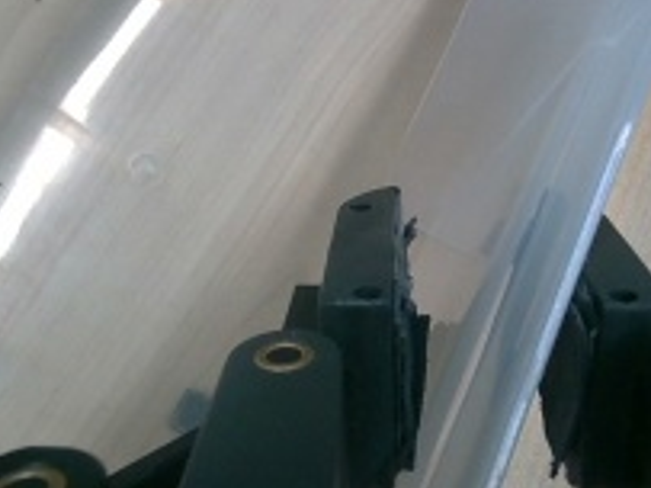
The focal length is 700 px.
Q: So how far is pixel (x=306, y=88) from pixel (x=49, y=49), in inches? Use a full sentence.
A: As the crow flies, pixel (x=306, y=88) to pixel (x=49, y=49) is 2.5 in.
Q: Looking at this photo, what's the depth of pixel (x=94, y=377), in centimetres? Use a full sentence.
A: Relative to the camera, pixel (x=94, y=377) sits at a depth of 16.0 cm.
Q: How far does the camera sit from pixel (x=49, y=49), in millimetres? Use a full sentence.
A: Pixel (x=49, y=49) has a depth from the camera of 181 mm.
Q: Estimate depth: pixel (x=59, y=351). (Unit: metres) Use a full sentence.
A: From the lens, pixel (x=59, y=351) is about 0.161 m away.
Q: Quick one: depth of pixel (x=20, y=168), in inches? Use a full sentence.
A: The distance from the camera to pixel (x=20, y=168) is 6.8 in.
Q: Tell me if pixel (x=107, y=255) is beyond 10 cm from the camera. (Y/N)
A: Y
